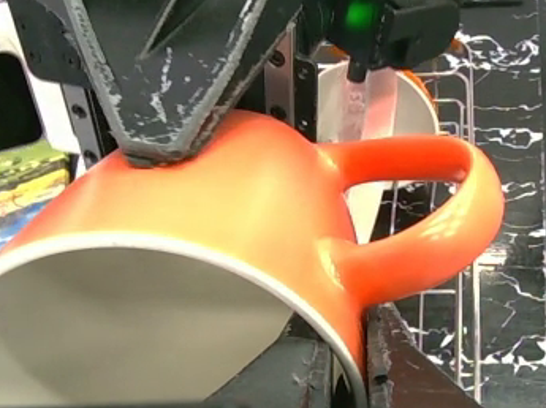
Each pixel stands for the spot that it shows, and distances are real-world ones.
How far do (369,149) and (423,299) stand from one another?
0.364m

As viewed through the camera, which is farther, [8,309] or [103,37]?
[103,37]

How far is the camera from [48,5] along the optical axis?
0.582 ft

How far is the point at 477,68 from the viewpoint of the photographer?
617 millimetres

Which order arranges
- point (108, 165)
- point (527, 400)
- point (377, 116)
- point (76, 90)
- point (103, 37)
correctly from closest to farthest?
point (108, 165) → point (103, 37) → point (76, 90) → point (377, 116) → point (527, 400)

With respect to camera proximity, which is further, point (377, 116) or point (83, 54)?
point (377, 116)

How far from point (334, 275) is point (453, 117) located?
511 millimetres

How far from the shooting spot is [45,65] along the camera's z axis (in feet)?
0.740

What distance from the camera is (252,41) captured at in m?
0.153

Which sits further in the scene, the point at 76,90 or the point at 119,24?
the point at 76,90

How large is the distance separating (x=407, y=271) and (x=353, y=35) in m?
0.209

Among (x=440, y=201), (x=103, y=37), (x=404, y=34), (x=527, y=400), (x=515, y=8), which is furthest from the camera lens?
(x=515, y=8)

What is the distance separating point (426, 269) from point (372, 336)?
0.055ft

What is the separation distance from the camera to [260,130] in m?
0.152

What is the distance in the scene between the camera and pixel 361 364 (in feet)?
0.365

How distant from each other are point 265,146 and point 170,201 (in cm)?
3.6

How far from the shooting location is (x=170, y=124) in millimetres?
132

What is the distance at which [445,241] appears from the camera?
4.47 inches

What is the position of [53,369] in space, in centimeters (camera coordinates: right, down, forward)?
(-5.1, 3.9, 15.2)

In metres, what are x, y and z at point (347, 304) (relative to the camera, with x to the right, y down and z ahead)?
(0.014, 0.019, 0.116)

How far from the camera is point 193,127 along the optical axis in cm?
13.2

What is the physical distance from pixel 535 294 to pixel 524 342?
0.138ft

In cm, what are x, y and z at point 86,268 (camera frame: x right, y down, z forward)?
(-4.5, 1.6, 15.9)
